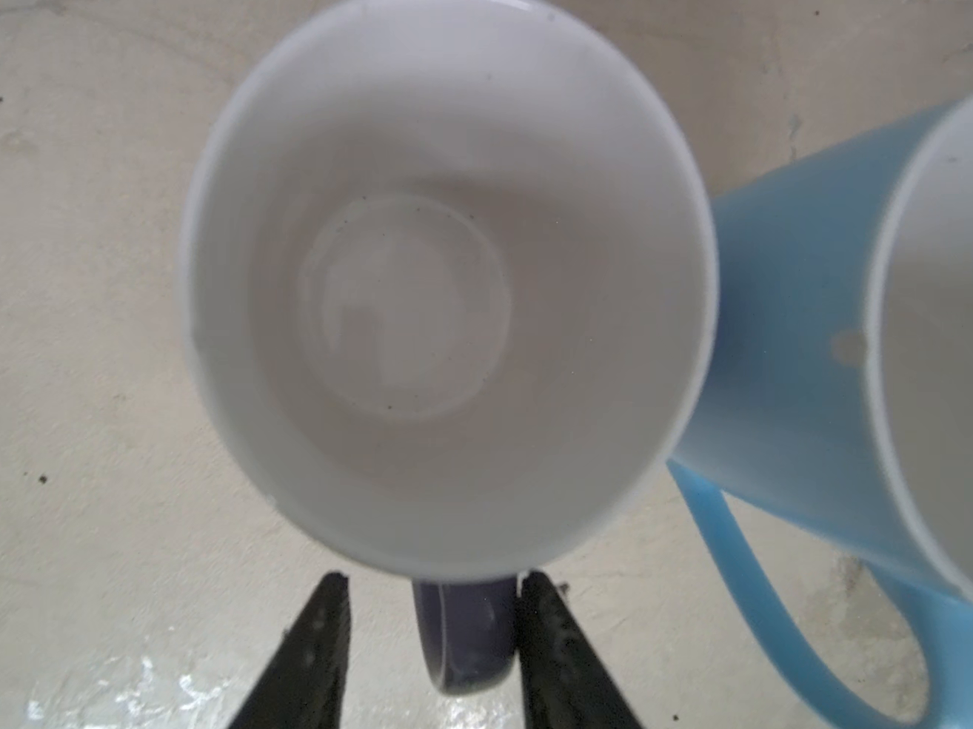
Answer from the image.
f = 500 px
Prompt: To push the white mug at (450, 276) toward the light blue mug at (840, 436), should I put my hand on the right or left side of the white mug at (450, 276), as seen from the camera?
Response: Left

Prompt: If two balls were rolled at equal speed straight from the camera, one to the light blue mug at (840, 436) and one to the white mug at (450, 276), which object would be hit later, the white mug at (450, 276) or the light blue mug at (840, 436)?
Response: The white mug

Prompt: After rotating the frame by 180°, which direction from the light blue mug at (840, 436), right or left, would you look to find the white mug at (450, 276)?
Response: Right

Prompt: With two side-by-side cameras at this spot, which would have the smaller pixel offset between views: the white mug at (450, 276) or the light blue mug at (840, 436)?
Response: The white mug

